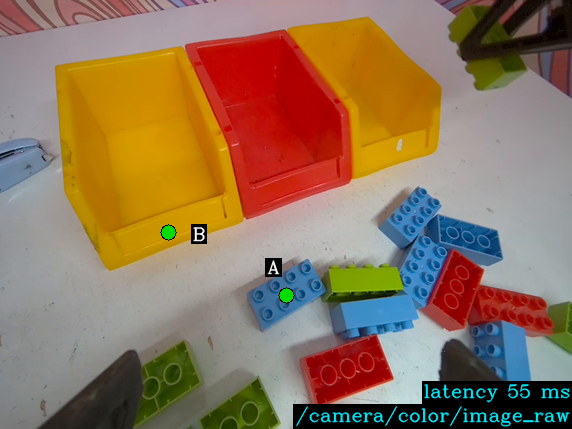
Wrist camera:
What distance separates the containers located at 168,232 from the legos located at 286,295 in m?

The estimated distance from the legos located at 286,295 to the containers located at 168,232 is 0.113 meters.

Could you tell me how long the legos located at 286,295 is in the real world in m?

Measured along its longest side, the legos located at 286,295 is about 0.064 meters.

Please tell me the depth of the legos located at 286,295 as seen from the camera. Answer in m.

From the viewpoint of this photo, the legos located at 286,295 is 0.230 meters away.

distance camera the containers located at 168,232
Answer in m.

From the viewpoint of this photo, the containers located at 168,232 is 0.230 meters away.

